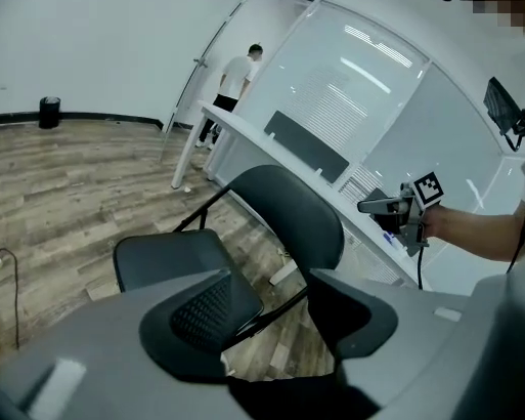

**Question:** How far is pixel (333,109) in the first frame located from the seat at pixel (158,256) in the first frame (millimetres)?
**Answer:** 1496

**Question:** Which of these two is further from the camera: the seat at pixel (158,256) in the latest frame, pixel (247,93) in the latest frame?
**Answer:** pixel (247,93) in the latest frame

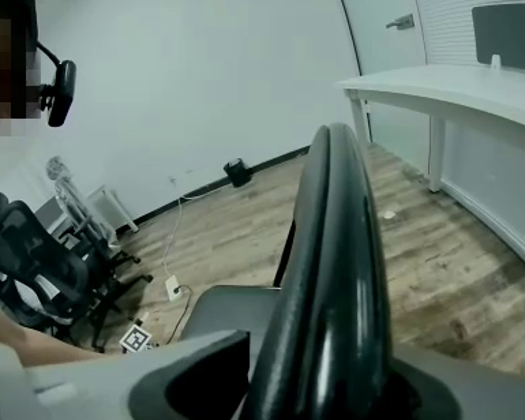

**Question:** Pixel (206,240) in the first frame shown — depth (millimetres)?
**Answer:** 579

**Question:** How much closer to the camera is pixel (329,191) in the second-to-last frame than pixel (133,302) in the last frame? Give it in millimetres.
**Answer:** 419

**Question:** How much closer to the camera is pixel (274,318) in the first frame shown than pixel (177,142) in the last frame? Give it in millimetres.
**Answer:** 1791

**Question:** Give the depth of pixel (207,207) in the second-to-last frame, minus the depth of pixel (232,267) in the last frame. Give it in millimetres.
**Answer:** -703

